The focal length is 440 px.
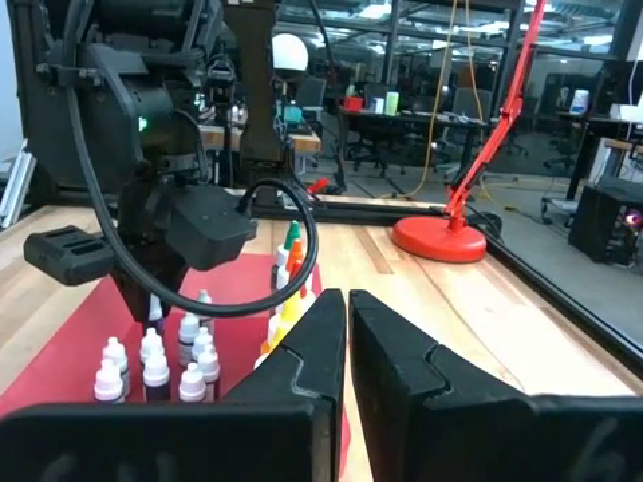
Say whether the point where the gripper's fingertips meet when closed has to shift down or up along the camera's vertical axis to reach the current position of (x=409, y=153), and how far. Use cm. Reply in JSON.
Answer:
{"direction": "up", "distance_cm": 82.6}

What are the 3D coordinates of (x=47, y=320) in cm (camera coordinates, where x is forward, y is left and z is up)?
(41.2, 26.4, -7.7)

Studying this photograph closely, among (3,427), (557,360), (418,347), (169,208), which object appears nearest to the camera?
(3,427)

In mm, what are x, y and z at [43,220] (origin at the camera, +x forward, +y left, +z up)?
(661, 430, 32)

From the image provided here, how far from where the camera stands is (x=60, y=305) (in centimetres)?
43.8

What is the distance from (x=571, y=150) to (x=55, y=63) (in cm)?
480.0

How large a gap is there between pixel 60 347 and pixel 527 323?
0.47 metres

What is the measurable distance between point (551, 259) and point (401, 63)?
2094 millimetres

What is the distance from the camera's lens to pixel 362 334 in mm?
87

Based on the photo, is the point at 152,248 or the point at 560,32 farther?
the point at 560,32

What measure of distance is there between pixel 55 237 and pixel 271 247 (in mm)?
389

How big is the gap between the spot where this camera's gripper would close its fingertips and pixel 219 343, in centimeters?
31.4

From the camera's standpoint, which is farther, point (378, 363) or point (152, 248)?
point (152, 248)

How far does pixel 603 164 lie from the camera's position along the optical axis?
3670mm

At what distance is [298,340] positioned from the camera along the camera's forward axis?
75mm

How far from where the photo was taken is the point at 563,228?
12.432ft

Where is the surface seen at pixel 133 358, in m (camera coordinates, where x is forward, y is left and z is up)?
(0.357, 0.156, -0.097)

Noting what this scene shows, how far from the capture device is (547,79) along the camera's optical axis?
162.03 inches

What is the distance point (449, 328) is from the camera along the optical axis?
1.568 feet

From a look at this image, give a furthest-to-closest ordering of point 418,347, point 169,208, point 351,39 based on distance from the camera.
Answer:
point 351,39 > point 169,208 > point 418,347

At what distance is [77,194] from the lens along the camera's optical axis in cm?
74.2

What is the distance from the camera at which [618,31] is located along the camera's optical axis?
3.81 metres

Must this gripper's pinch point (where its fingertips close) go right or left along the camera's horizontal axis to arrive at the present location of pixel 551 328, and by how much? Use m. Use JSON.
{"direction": "right", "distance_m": 0.252}

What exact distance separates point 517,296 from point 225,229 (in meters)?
0.44

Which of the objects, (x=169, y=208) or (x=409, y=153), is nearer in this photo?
(x=169, y=208)

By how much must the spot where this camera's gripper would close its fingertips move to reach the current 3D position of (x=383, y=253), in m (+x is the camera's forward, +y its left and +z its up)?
(0.560, -0.086, -0.001)

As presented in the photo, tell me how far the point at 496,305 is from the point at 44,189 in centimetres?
72.1
